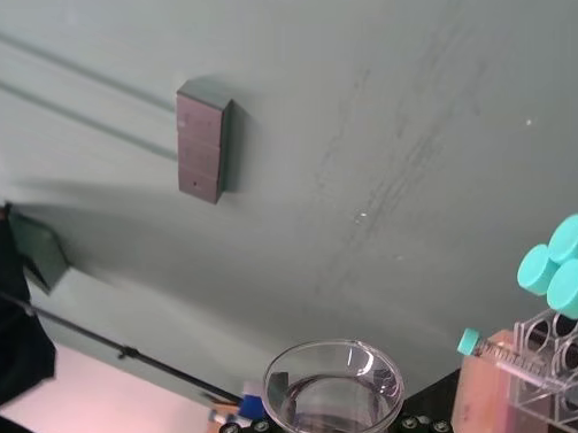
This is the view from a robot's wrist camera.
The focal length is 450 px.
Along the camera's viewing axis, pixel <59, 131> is 1.043m out.
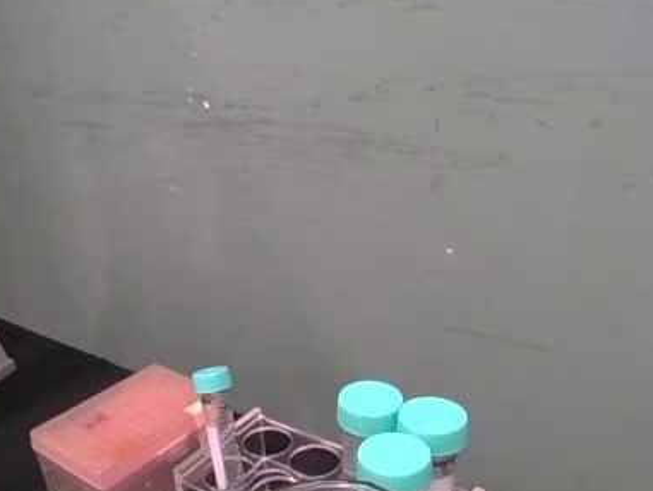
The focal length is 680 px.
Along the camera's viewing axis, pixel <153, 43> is 0.863m out.
